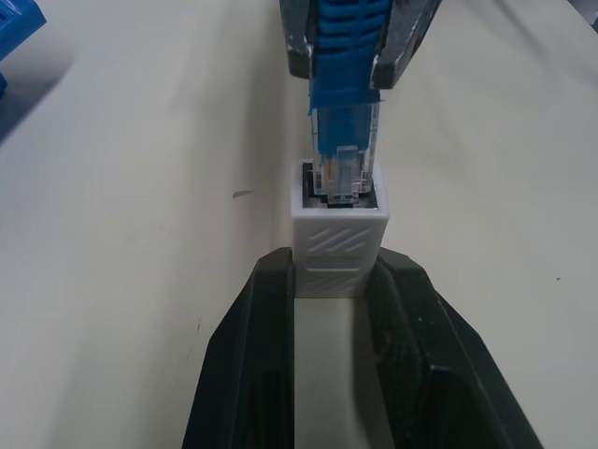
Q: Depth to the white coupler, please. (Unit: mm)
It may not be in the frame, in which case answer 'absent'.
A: 82
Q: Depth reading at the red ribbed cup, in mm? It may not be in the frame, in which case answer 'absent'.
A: absent
